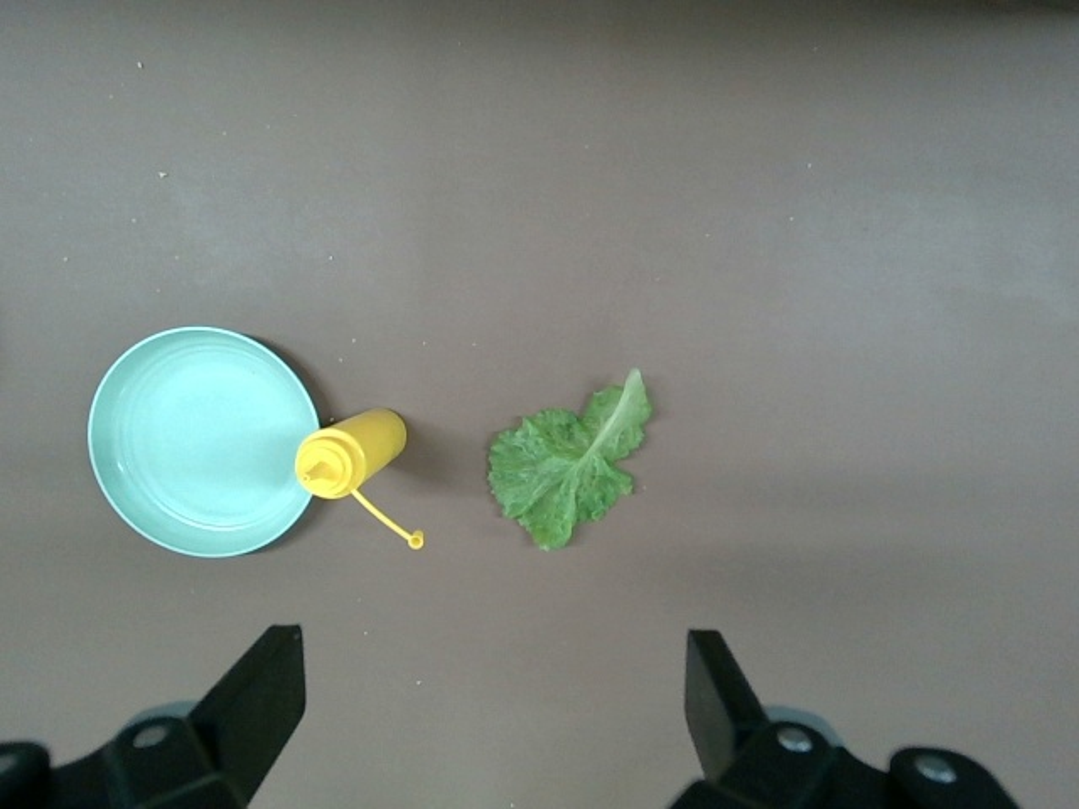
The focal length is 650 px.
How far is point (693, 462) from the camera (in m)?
0.577
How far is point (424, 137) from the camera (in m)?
0.541
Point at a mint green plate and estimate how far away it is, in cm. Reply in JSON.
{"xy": [199, 413], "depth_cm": 56.6}
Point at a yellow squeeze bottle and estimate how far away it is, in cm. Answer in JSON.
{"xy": [339, 455], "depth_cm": 42.3}
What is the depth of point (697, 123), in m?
0.540
